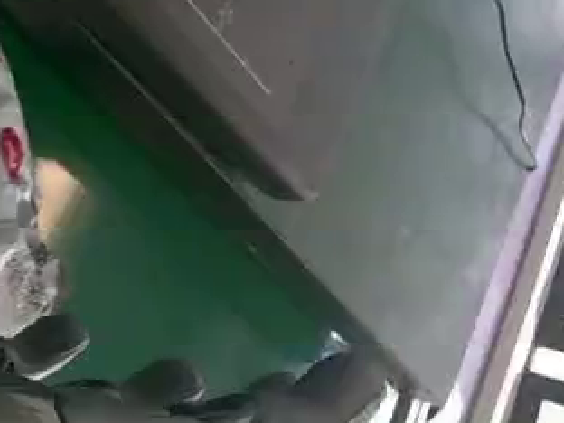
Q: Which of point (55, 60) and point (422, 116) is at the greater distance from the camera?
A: It would be point (422, 116).
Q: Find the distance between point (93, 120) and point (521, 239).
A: I get 185.5cm.
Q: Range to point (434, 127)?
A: Its depth is about 44.6cm.
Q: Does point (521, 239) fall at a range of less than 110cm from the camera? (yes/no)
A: no
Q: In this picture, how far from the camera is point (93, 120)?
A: The depth is 31.5cm.
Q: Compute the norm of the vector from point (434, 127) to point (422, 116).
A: My estimate is 1.7cm.
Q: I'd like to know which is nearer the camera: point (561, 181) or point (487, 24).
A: Point (487, 24) is nearer.
